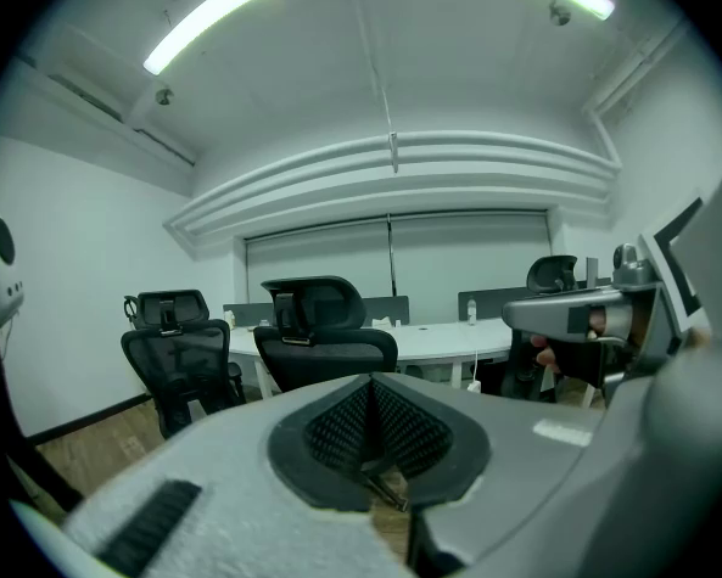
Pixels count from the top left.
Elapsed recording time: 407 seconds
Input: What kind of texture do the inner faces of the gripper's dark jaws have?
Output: They have a dimpled, grid-like texture.
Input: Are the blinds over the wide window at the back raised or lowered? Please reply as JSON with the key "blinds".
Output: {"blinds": "lowered"}
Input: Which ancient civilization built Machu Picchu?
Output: The Inca
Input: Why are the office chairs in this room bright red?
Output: The office chairs are actually black, not bright red.
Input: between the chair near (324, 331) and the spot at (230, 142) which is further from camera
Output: The spot at (230, 142).
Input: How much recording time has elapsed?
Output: 407 seconds
